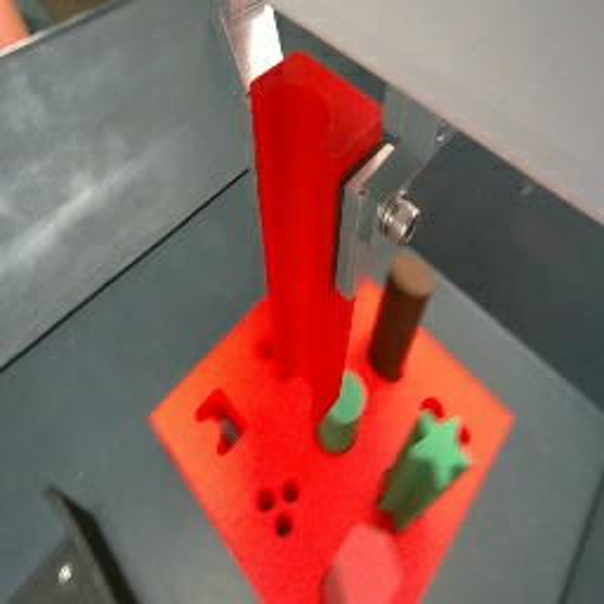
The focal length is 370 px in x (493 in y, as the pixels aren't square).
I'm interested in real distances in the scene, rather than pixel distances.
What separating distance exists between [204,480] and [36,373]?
0.231 meters

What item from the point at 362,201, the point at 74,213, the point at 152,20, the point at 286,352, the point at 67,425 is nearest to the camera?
the point at 362,201

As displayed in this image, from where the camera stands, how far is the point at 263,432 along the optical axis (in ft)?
1.045

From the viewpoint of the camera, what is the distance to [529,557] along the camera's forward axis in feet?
1.060

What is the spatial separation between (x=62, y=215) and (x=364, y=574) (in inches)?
16.65

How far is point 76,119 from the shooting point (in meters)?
0.429

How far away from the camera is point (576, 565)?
1.049 ft

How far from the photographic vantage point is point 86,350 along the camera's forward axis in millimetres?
407

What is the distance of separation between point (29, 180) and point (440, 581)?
51.4cm

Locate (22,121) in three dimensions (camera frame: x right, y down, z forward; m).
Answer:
(-0.301, -0.150, 0.403)

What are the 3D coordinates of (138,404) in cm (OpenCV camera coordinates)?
(-16.3, 8.0, 38.1)

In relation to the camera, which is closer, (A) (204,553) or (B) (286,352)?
(B) (286,352)

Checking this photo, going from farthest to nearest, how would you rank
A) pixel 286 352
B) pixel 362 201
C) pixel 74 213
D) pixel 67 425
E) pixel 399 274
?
1. pixel 74 213
2. pixel 67 425
3. pixel 399 274
4. pixel 286 352
5. pixel 362 201

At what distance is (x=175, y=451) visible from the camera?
1.017 feet

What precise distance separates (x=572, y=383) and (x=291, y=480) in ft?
1.045

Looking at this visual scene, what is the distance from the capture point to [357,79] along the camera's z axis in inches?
17.63

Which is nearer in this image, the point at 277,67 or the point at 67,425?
the point at 277,67

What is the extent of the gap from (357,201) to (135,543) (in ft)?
1.055

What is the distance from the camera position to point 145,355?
406 millimetres

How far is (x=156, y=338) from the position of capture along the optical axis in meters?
0.416

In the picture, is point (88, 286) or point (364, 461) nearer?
point (364, 461)

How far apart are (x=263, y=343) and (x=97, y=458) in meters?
0.181

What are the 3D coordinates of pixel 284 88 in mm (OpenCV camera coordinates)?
(-4, -54, 124)
